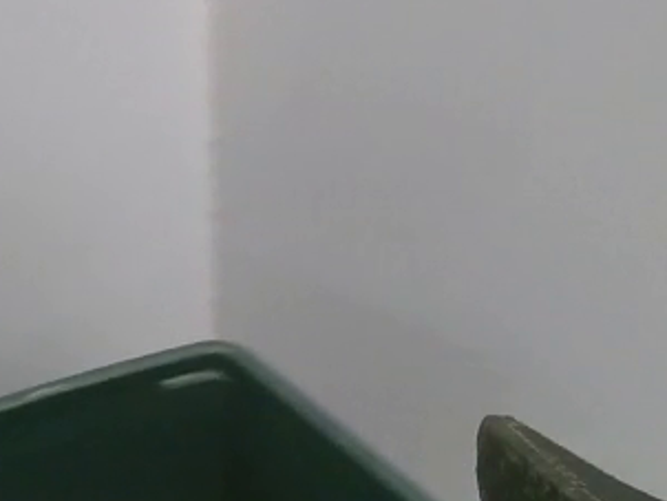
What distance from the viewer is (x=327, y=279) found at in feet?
1.911

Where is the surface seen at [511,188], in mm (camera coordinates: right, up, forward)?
(96, 33, 486)

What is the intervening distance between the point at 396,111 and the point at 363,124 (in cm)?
2.4

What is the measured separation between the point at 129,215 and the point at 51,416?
0.149 meters

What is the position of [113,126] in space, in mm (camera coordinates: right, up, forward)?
(-128, 71, 500)

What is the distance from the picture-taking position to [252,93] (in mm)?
556

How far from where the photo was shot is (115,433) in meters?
0.454

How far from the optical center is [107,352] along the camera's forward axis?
1.777 ft

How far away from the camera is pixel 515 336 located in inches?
20.57

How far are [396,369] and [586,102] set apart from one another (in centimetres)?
22.0

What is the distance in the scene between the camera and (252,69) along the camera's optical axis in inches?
21.58

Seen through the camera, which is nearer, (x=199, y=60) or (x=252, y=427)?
(x=252, y=427)

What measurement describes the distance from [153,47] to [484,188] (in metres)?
0.208

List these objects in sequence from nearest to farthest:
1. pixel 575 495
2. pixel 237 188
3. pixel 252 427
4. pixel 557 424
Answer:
pixel 575 495, pixel 252 427, pixel 557 424, pixel 237 188

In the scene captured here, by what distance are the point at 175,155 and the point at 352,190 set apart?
0.115m

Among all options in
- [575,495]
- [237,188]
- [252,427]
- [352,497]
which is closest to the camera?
[575,495]

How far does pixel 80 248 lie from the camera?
1.641ft

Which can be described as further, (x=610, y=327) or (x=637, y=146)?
(x=610, y=327)

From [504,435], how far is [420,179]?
386mm

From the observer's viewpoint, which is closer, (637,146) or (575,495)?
(575,495)

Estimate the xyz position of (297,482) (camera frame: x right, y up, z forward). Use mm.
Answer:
(-19, -123, 450)

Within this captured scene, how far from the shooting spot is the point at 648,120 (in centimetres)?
43.3

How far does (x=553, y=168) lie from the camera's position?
468 mm
